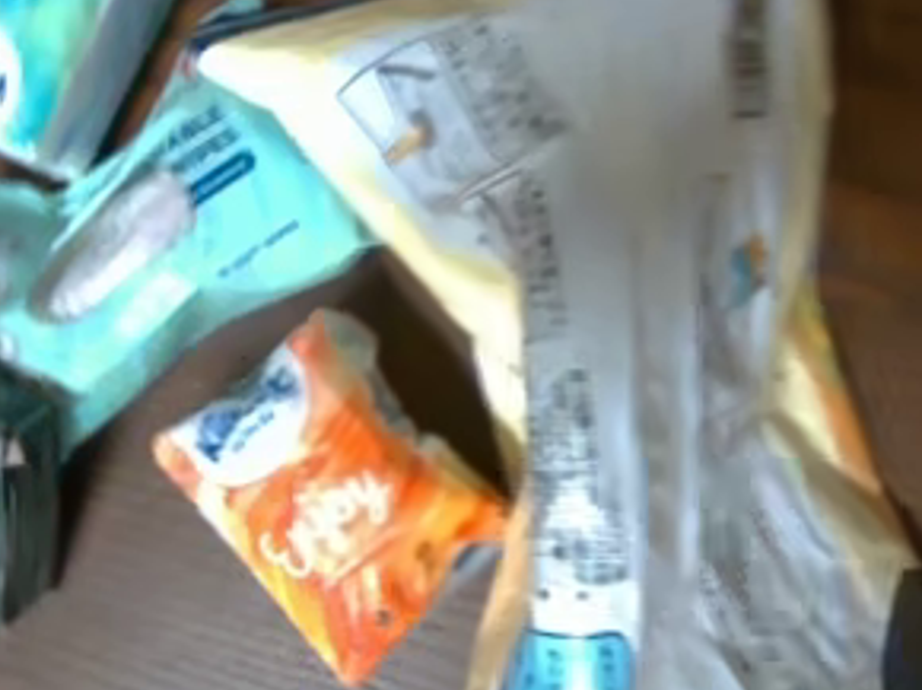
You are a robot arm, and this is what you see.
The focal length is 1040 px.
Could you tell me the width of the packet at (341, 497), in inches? About 2.4 inches across.
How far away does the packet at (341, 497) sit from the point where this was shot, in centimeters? Estimated at 21.5 centimeters.
